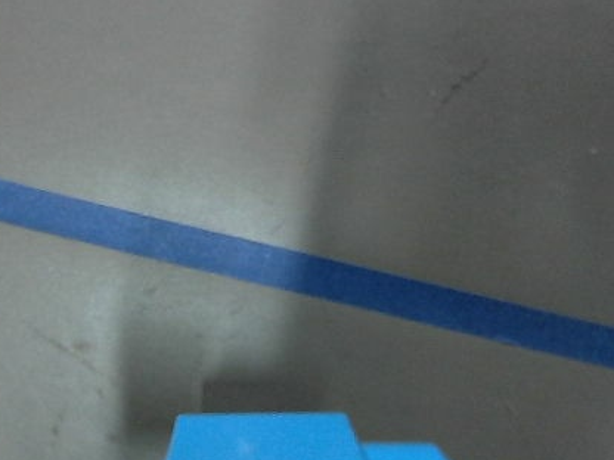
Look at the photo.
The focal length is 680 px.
**Which is farther away in this picture, the point at (194,422) or the point at (3,302)?
[A] the point at (3,302)
[B] the point at (194,422)**
A

**Give me the range from the camera to the point at (529,189).
[A] 3.5 inches
[B] 12.5 inches
[C] 6.6 inches**
C

**How far apart, point to point, are the point at (40,6) and the point at (194,422)?
[A] 4.0 inches
[B] 2.1 inches**
A

**What's the z-distance of the point at (40,6) from the camera?
[A] 6.3 inches
[B] 1.4 inches
[C] 2.4 inches
[D] 3.9 inches**
A

